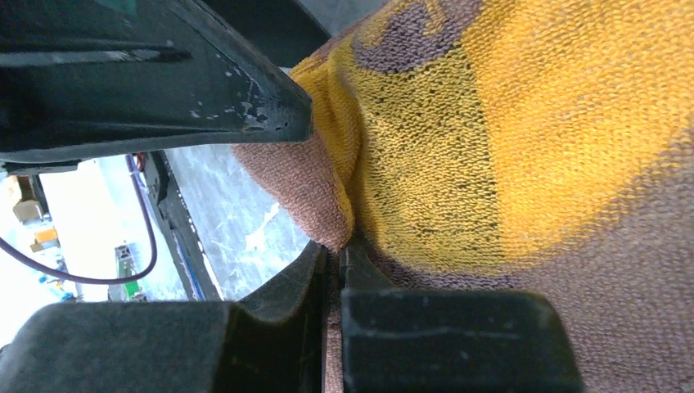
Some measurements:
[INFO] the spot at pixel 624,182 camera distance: 3 inches
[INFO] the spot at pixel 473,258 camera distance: 4 inches
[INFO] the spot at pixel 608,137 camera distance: 3 inches
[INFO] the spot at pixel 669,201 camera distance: 3 inches
